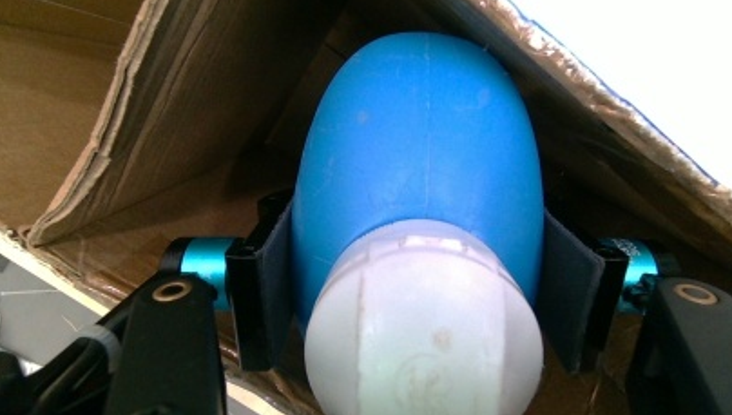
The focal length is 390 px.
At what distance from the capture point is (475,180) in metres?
0.080

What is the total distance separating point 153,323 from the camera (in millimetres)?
62

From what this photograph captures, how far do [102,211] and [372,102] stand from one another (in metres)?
0.073

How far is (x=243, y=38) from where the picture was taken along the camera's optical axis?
11.7 cm

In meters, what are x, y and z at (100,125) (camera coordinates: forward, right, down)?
(0.078, -0.052, -0.016)

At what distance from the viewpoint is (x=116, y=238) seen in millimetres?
102

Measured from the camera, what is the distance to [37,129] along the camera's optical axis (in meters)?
0.120

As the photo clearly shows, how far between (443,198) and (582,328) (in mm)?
39

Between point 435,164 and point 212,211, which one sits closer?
point 435,164

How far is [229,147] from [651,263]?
15.6cm

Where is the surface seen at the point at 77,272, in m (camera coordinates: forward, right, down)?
(0.088, -0.064, 0.015)

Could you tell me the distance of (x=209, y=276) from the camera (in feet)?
0.256

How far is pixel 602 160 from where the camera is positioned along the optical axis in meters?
0.102

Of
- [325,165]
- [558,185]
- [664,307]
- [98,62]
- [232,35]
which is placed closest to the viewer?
[664,307]

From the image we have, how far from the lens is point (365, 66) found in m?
0.091

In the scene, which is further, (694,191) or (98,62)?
(98,62)

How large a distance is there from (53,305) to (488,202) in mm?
1431

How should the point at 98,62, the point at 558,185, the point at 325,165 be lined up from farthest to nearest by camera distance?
1. the point at 558,185
2. the point at 98,62
3. the point at 325,165

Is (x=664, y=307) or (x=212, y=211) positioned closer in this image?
(x=664, y=307)

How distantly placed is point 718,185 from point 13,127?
0.172 m

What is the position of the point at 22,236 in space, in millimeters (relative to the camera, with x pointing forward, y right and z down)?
(87, -75, 6)

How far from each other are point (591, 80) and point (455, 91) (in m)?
0.026

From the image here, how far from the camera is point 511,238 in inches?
3.25
